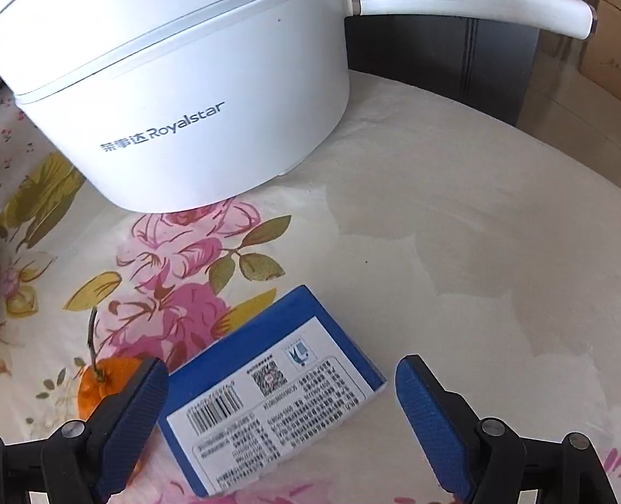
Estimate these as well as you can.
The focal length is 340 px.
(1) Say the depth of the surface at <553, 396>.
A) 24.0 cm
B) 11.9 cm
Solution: B
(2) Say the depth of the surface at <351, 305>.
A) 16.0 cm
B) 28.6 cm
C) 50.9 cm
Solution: A
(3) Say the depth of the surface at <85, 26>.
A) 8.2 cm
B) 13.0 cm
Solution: A
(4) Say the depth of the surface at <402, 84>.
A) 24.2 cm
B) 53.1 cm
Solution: A
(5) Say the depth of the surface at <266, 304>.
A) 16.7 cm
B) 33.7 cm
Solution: A
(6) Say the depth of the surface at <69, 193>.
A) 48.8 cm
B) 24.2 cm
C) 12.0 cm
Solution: B
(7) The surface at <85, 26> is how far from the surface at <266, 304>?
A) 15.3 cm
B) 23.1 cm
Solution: A
